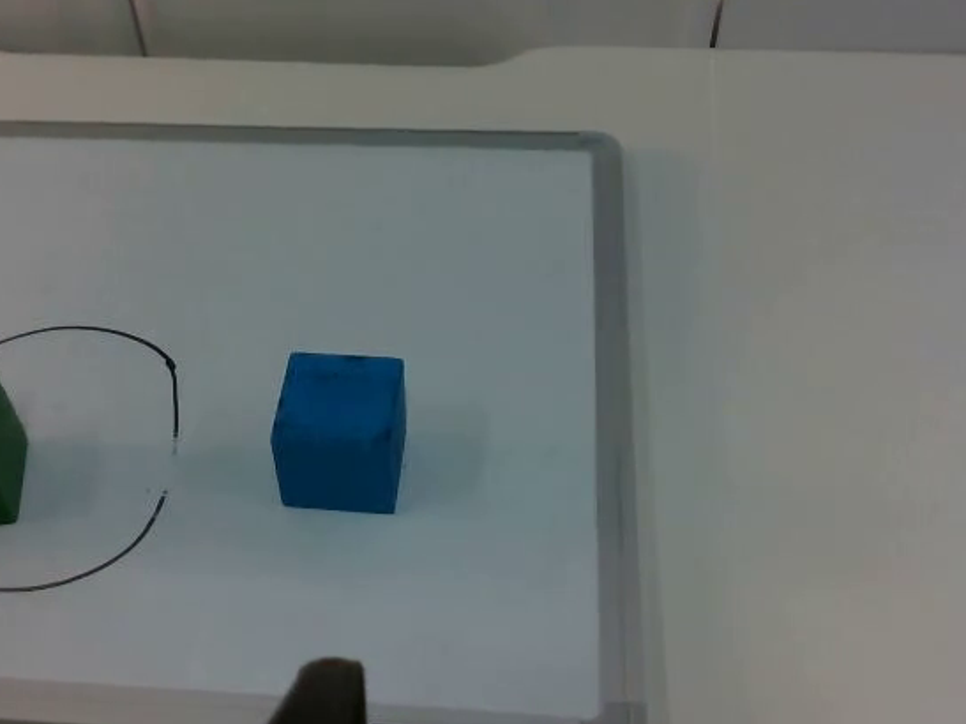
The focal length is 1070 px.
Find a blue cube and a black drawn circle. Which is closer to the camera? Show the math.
Blue cube: pixel (343, 407), depth: about 44.5 cm
Black drawn circle: pixel (64, 327), depth: about 55.7 cm
Comparison: 44.5 < 55.7
Closer to the camera: blue cube
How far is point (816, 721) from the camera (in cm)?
40.6
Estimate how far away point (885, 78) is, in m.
0.676
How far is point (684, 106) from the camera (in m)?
0.668
